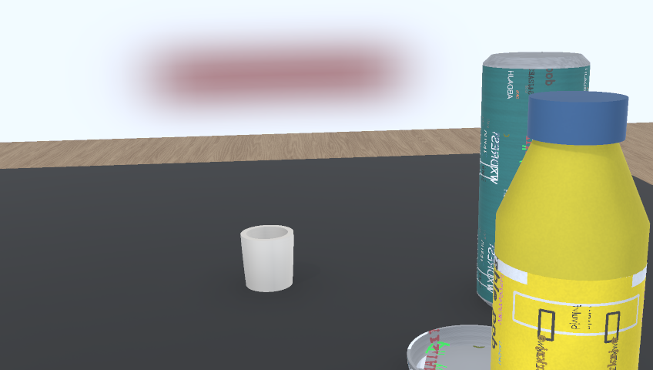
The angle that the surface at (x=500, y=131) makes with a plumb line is 0 degrees.
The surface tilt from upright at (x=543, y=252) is 0 degrees.
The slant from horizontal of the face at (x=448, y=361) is 0 degrees.
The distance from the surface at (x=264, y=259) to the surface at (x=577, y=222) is 22.9 centimeters.
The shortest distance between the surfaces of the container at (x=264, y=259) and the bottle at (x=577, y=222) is 17.4 centimeters.
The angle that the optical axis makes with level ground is 14 degrees.
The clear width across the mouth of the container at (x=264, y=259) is 2.5 centimeters.
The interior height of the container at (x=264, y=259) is 2.6 centimeters.
